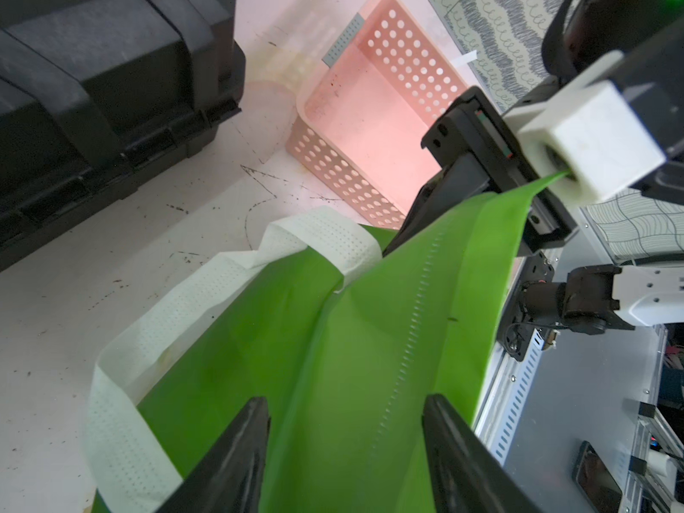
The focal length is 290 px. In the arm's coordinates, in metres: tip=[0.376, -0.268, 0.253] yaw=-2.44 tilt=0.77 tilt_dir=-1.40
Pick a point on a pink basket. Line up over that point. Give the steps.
Pink basket: pixel (370, 102)
Going straight down, the gripper lands at: (249, 339)
Error right in the picture ≈ 0.149 m
Error up in the picture ≈ 0.299 m
Picture right, in the arm's axes = (cos(yaw), sin(yaw)) = (cos(-2.44), sin(-2.44)) = (-0.764, -0.645)
Picture up, in the arm's axes = (-sin(yaw), cos(yaw)) = (0.645, -0.764)
Move = error right × picture right + error up × picture up = 0.149 × (-0.764, -0.645) + 0.299 × (0.645, -0.764) = (0.079, -0.325) m
Goal = tip + move = (0.376, -0.268) + (0.079, -0.325) = (0.455, -0.593) m
Length of the move = √(0.079² + (-0.325)²) = 0.334 m
Already lined up (within 0.02 m)? 0.334 ≥ 0.02, so no
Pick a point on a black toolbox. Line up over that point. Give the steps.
Black toolbox: pixel (87, 91)
Going straight down, the gripper lands at: (249, 339)
Error right in the picture ≈ -0.101 m
Error up in the picture ≈ 0.127 m
Picture right, in the arm's axes = (cos(yaw), sin(yaw)) = (cos(-2.44), sin(-2.44)) = (-0.764, -0.645)
Picture up, in the arm's axes = (-sin(yaw), cos(yaw)) = (0.645, -0.764)
Move = error right × picture right + error up × picture up = -0.101 × (-0.764, -0.645) + 0.127 × (0.645, -0.764) = (0.159, -0.032) m
Goal = tip + move = (0.376, -0.268) + (0.159, -0.032) = (0.535, -0.300) m
Length of the move = √(0.159² + (-0.032)²) = 0.162 m
Already lined up (within 0.02 m)? 0.162 ≥ 0.02, so no
